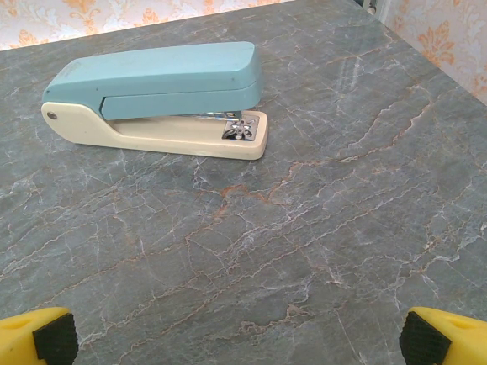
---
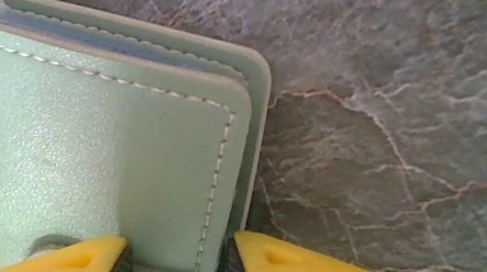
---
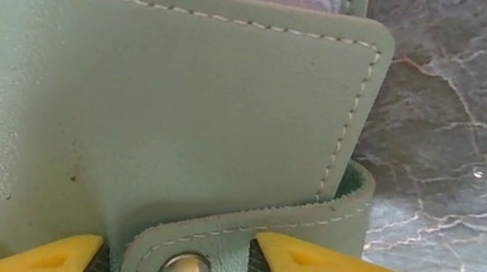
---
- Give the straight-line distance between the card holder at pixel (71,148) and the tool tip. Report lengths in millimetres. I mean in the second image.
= 29
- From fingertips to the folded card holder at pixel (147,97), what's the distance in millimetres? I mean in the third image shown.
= 34
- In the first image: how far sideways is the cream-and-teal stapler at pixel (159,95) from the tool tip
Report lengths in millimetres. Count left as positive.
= +47
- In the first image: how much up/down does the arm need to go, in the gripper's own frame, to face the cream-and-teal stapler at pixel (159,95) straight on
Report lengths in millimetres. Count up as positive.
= +42
